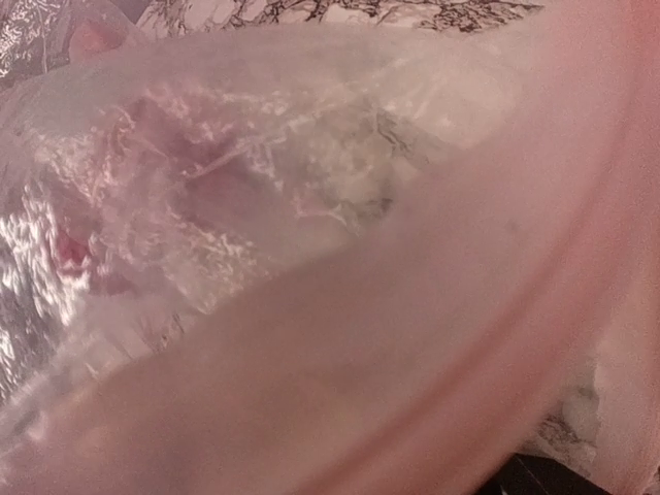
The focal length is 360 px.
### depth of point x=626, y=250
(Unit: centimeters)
Approx. 7.7 cm

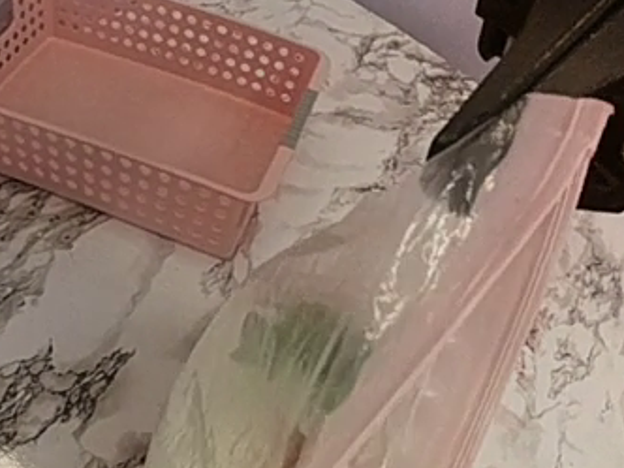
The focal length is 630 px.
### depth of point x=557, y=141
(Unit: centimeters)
Approx. 11.5 cm

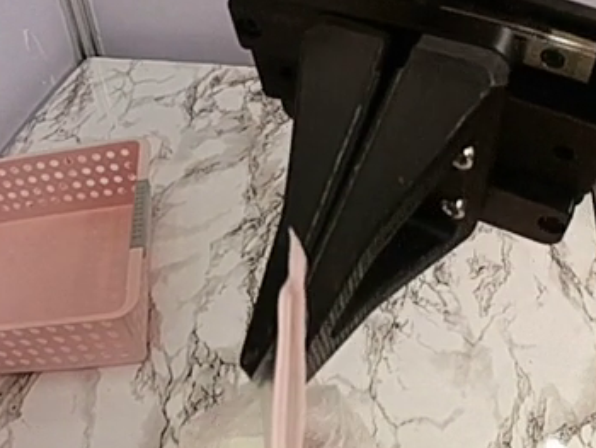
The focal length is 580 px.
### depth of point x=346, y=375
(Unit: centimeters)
Approx. 44.5 cm

